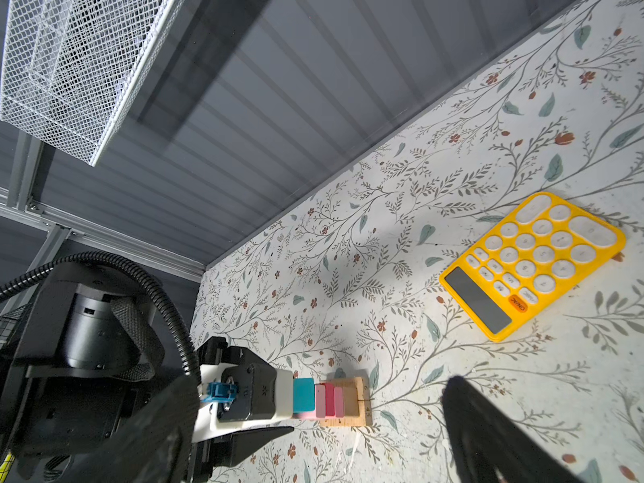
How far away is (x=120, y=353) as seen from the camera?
19.5 centimetres

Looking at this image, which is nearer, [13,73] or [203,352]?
[203,352]

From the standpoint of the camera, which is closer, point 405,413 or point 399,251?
point 405,413

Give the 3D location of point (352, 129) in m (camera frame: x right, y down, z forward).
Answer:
(0.059, -0.204, 0.520)

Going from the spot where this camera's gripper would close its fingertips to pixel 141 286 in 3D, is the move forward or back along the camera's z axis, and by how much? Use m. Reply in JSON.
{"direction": "forward", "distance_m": 0.103}

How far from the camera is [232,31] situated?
383mm

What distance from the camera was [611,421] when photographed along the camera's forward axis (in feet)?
0.68

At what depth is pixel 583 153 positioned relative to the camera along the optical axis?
0.28 meters

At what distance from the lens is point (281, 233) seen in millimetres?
636

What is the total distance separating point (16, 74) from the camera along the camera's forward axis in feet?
1.00

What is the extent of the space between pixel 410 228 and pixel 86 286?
1.174ft

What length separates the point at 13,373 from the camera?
167 millimetres

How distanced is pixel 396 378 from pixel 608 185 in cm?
28.4

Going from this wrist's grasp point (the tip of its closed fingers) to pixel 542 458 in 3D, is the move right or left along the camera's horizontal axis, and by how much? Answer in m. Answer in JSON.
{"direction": "right", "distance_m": 0.050}

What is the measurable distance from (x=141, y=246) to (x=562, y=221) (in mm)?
962

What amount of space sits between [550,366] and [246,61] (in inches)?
20.38

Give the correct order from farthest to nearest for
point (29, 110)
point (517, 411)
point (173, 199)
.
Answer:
point (173, 199) > point (29, 110) > point (517, 411)

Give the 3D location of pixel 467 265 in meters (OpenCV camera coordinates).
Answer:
(0.162, 0.025, 0.303)

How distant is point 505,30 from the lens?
15.32 inches

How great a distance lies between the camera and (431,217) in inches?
14.75

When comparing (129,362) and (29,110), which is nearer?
(129,362)

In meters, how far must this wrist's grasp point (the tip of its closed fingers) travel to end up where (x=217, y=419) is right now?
0.13

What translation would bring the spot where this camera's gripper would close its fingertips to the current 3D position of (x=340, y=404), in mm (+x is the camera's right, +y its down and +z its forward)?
(22, 126, 218)

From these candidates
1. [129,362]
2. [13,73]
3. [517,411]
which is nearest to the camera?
[129,362]

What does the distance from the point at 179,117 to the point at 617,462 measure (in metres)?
0.66

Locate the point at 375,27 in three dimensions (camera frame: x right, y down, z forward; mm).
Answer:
(77, -289, 383)

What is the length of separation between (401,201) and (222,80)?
34.4cm
